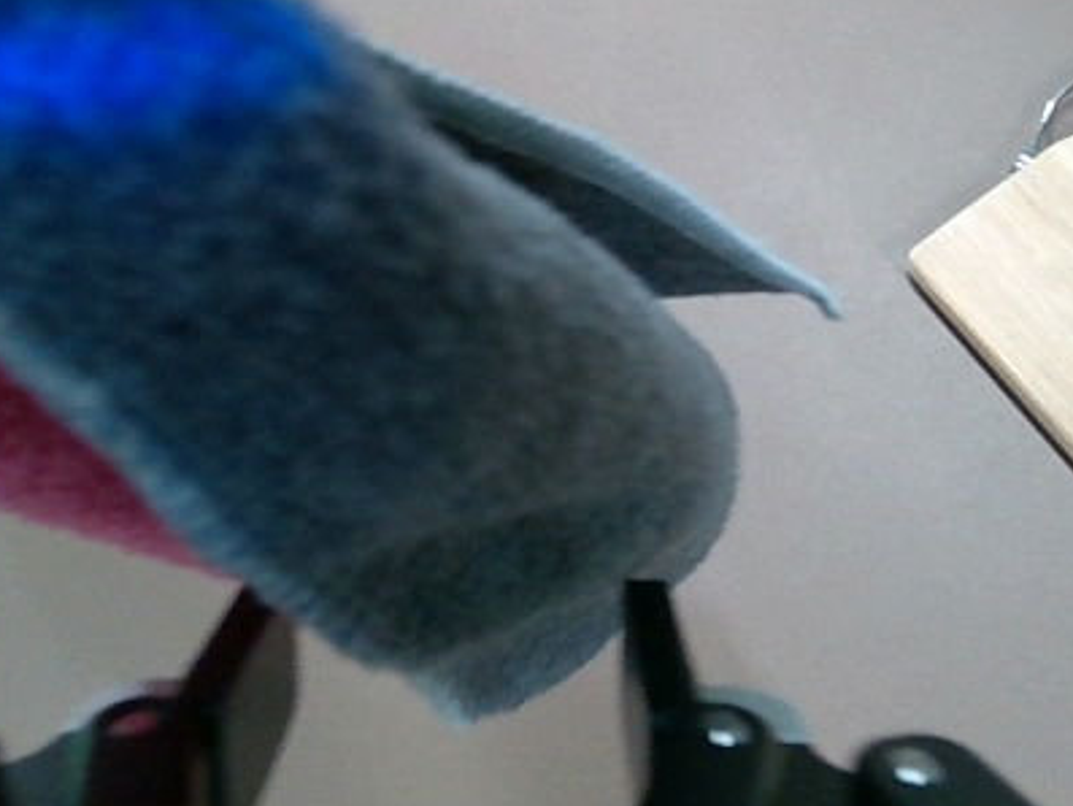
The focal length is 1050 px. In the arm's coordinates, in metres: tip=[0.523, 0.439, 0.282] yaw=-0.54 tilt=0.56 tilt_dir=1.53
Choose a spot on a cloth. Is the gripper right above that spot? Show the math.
Cloth: pixel (52, 228)
Going straight down, the gripper lands at: (462, 634)
Offset right in the image: about 0.003 m
Offset up in the image: about 0.028 m
Image right, in the arm's axes = (cos(yaw), sin(yaw)) = (cos(-0.54), sin(-0.54)) = (0.858, -0.514)
Image up, in the arm's axes = (-sin(yaw), cos(yaw)) = (0.514, 0.858)
Move = offset right * image right + offset up * image up = 0.003 * (0.858, -0.514) + 0.028 * (0.514, 0.858) = (0.017, 0.022) m
Goal = tip + move = (0.523, 0.439) + (0.017, 0.022) = (0.540, 0.461) m
Distance to move = sqrt(0.017^2 + 0.022^2) = 0.028 m
Lined up (within 0.02 m)? 0.028 >= 0.02, so no
